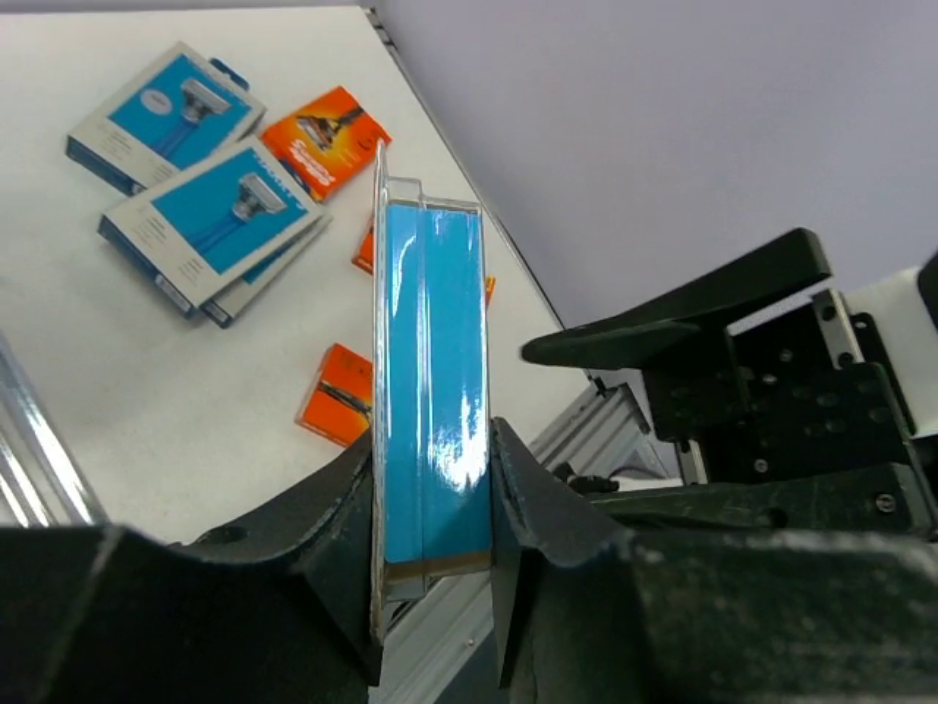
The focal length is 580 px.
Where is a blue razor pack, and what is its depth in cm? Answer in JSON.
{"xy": [431, 365], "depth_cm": 12.6}
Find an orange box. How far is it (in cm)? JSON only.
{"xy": [327, 140], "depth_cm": 72.0}
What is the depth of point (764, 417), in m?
0.233
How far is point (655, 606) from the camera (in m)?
0.030
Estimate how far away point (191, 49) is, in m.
0.645
